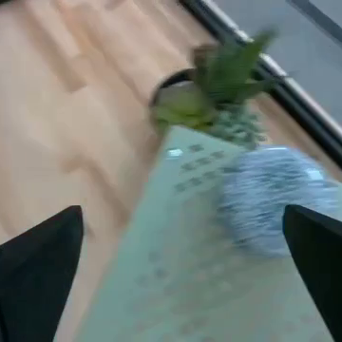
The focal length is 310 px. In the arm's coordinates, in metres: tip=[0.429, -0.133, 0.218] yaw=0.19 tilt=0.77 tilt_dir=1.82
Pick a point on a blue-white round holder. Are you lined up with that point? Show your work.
Blue-white round holder: at (268, 211)
Spot straight below the gripper: (188, 257)
Gap right in the picture ≈ 0.051 m
Gap up in the picture ≈ 0.026 m
Picture right, in the arm's axes = (cos(yaw), sin(yaw)) = (cos(0.19), sin(0.19)) = (0.982, 0.189)
Picture up, in the arm's axes = (-sin(yaw), cos(yaw)) = (-0.189, 0.982)
Move = gap right · picture right + gap up · picture up = 0.051 · (0.982, 0.189) + 0.026 · (-0.189, 0.982) = (0.045, 0.035) m
Target = tip + move = (0.429, -0.133) + (0.045, 0.035) = (0.474, -0.098) m
Distance to move = √(0.045² + 0.035²) = 0.057 m
Lined up (within 0.02 m)? 0.057 ≥ 0.02, so no
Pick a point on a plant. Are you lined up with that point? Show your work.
Plant: at (216, 90)
Spot straight below the gripper: (188, 257)
Gap right in the picture ≈ 0.032 m
Gap up in the picture ≈ 0.156 m
Picture right, in the arm's axes = (cos(yaw), sin(yaw)) = (cos(0.19), sin(0.19)) = (0.982, 0.189)
Picture up, in the arm's axes = (-sin(yaw), cos(yaw)) = (-0.189, 0.982)
Move = gap right · picture right + gap up · picture up = 0.032 · (0.982, 0.189) + 0.156 · (-0.189, 0.982) = (0.002, 0.159) m
Target = tip + move = (0.429, -0.133) + (0.002, 0.159) = (0.431, 0.026) m
Distance to move = √(0.002² + 0.159²) = 0.159 m
Lined up (within 0.02 m)? 0.159 ≥ 0.02, so no
